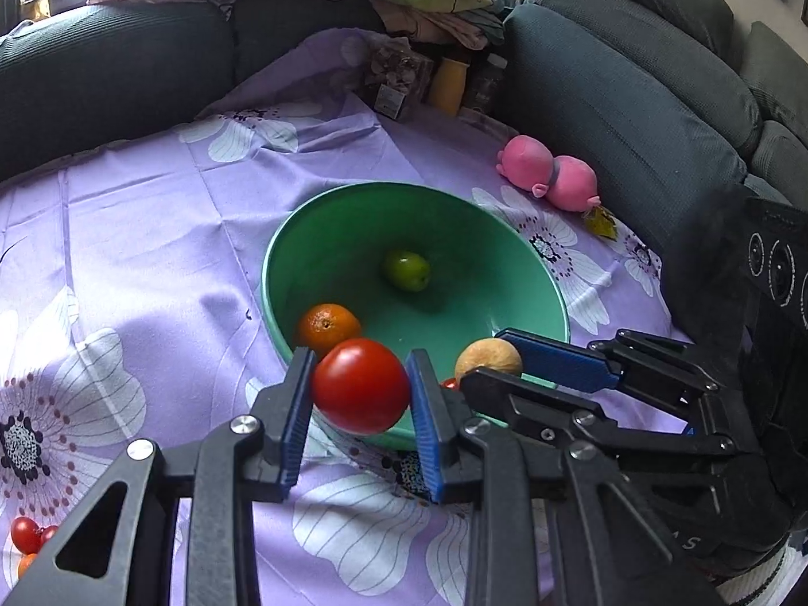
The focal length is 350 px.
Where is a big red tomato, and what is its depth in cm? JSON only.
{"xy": [359, 381], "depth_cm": 9.9}
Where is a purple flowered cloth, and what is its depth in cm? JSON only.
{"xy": [117, 321], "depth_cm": 19.7}
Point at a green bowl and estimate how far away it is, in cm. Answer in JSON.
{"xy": [490, 282], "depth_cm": 28.6}
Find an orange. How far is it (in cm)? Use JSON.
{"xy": [324, 326], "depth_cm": 22.2}
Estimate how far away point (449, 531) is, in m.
0.156
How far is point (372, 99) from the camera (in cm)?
54.9
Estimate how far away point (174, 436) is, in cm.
17.9
